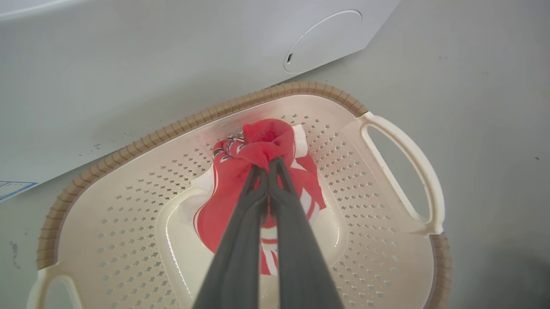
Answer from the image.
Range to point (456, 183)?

33.4 centimeters

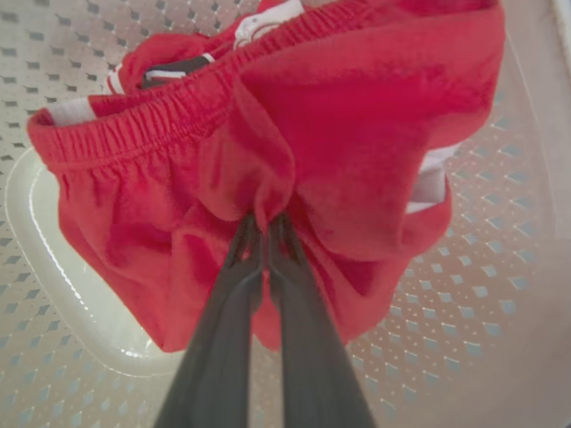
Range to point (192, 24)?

15.9 centimeters

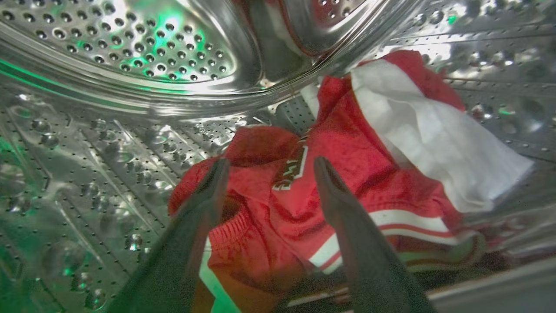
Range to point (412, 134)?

15.1 centimeters

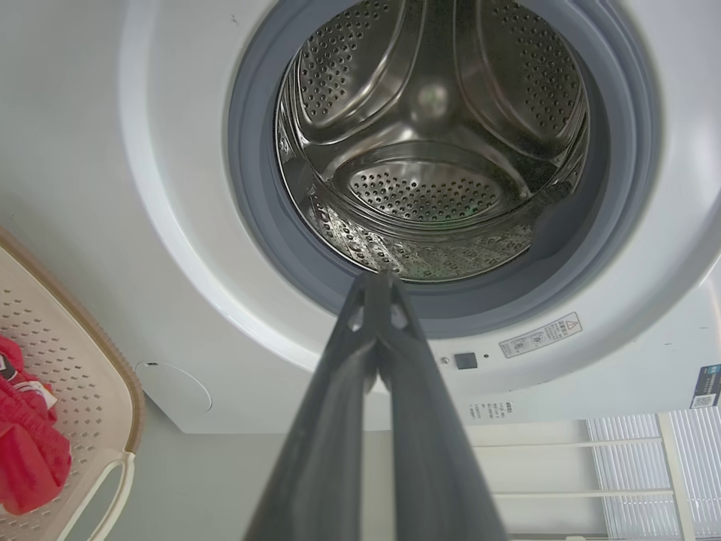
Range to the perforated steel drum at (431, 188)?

72.1 centimeters

